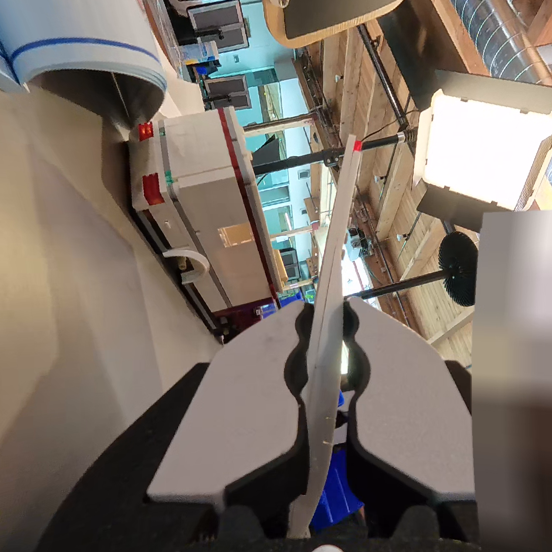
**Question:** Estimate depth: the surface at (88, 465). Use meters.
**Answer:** about 0.100 m

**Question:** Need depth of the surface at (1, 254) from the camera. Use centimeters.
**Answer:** about 10.1 cm

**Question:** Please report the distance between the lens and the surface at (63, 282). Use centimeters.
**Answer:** about 12.2 cm

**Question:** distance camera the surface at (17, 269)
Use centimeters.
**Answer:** about 10.4 cm

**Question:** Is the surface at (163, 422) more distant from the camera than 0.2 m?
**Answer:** no

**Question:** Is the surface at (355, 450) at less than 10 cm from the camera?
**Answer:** yes

